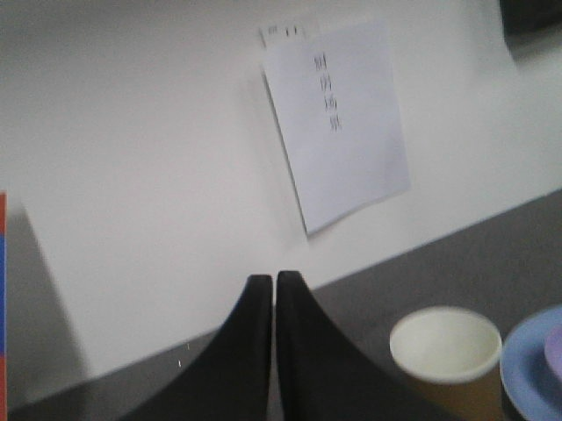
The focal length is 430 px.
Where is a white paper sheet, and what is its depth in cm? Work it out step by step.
Position in the image: (328, 81)
Endpoints: (321, 36), (365, 204)
Size in the image = √((365 − 321)² + (204 − 36)²) = 174 px
True size ≈ 27.2 cm
Distance from the camera = focal length × true size / size in the image = 430 × 27.2 / 174 = 67.2 cm
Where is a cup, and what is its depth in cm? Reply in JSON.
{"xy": [445, 348], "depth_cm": 40.5}
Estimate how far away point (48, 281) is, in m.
0.63
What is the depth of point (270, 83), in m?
0.62
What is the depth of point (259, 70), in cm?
62.6
